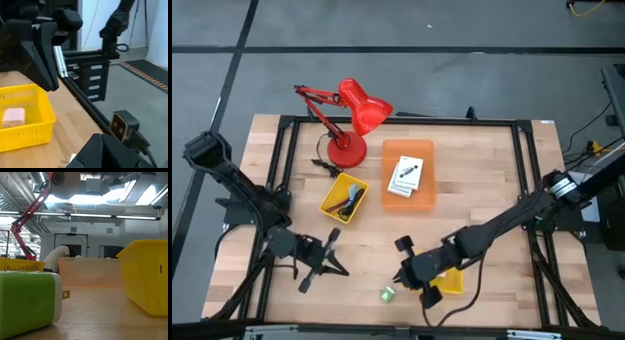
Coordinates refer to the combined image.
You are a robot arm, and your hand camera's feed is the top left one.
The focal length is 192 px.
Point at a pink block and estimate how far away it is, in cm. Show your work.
Pixel: (13, 116)
Opposite edges: (2, 118), (25, 118)
Span in the image = 25 - 2 = 23 px
Actual span: about 4.2 cm
Distance = focal length * actual span / span in the image = 192 * 4.2 / 23 = 35.1 cm
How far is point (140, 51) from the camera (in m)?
3.855
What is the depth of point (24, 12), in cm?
21.5
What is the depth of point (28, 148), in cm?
33.9
